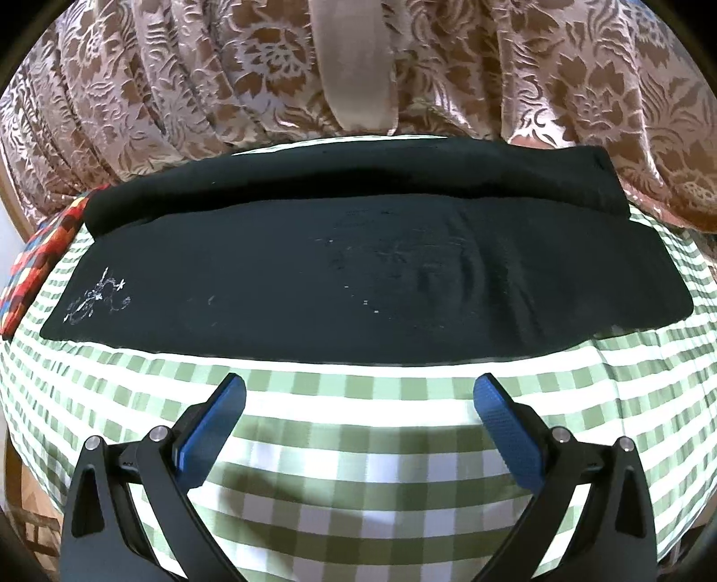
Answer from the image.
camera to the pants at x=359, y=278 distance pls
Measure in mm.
Around 179mm
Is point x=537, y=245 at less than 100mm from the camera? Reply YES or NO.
NO
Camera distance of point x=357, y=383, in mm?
Around 143mm
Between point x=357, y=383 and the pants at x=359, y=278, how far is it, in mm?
Around 69mm
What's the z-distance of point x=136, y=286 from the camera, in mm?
Around 193mm
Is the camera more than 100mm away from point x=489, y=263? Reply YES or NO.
YES
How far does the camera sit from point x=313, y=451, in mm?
Around 119mm
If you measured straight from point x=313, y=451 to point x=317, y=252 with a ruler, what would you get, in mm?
Around 133mm
